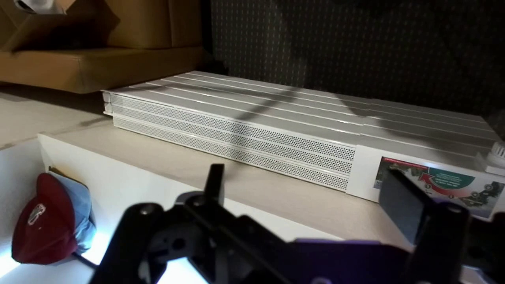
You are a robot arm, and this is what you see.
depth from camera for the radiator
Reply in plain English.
The range from the camera to the radiator is 803 millimeters.

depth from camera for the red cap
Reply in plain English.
The range from the camera to the red cap is 732 millimeters.

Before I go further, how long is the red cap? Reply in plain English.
The length of the red cap is about 227 millimeters.

